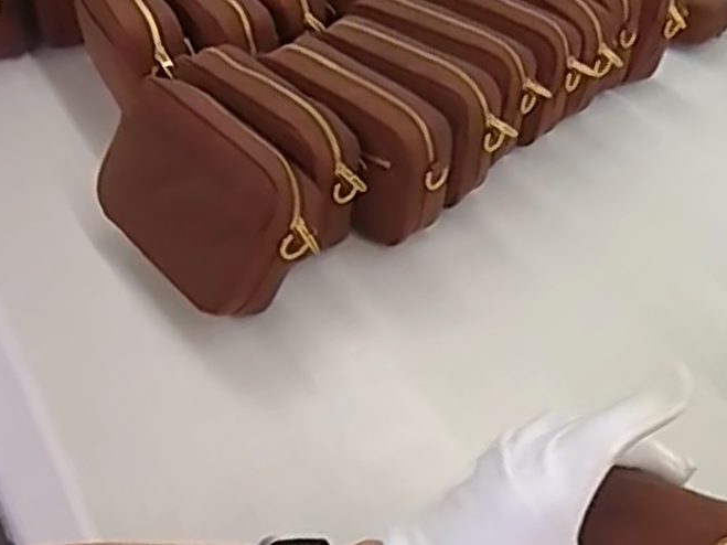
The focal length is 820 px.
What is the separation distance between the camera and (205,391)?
2.264 feet

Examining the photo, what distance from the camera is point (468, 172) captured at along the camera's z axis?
0.71m

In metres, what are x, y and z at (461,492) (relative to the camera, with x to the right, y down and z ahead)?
(0.043, 0.097, 0.362)

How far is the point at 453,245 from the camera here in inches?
28.37

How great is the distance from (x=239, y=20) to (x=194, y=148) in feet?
0.69

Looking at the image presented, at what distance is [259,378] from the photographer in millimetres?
693

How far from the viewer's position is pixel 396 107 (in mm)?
652

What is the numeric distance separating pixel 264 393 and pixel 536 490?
0.38m

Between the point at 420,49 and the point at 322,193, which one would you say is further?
the point at 420,49

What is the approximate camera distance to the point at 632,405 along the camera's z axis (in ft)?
1.12

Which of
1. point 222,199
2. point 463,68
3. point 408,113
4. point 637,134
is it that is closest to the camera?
point 222,199

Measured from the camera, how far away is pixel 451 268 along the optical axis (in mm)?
713

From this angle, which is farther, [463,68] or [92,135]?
[92,135]

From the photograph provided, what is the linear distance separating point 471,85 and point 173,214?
276 mm

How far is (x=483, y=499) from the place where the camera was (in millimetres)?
346

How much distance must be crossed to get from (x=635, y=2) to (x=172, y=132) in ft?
1.69

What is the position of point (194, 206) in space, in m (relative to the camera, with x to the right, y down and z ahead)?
(-0.124, -0.048, 0.610)

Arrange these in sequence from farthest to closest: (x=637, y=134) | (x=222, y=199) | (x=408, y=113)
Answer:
1. (x=637, y=134)
2. (x=408, y=113)
3. (x=222, y=199)

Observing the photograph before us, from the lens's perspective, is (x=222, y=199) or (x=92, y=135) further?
(x=92, y=135)

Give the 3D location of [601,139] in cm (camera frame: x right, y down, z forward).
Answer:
(24.8, -13.8, 84.9)

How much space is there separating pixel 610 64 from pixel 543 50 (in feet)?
0.30

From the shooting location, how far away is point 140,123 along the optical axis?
63.7 cm
